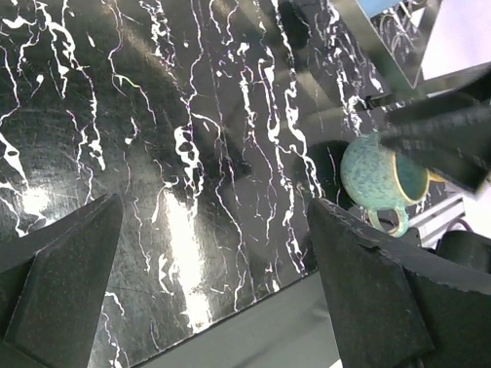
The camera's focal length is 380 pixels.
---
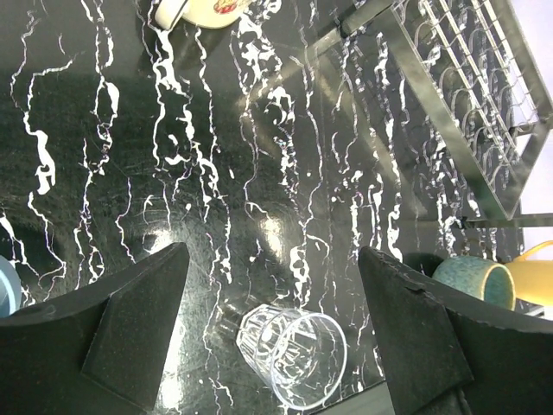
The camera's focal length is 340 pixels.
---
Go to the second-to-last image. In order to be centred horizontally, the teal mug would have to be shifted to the left.
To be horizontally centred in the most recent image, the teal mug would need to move left.
